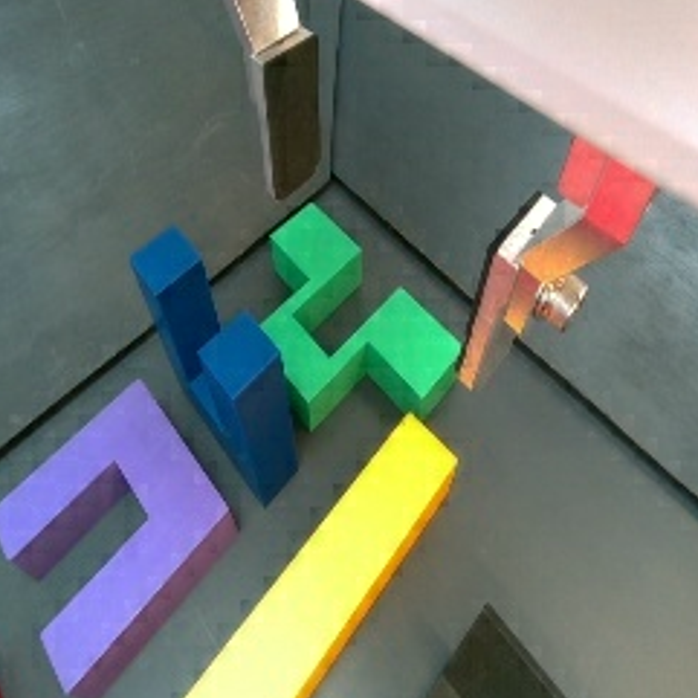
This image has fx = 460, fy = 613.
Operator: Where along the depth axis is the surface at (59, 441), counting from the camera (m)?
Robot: 0.312
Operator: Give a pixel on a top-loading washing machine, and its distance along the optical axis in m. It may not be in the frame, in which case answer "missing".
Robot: missing
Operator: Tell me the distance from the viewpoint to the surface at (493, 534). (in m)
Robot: 0.283
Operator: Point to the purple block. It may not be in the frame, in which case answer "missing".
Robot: (178, 502)
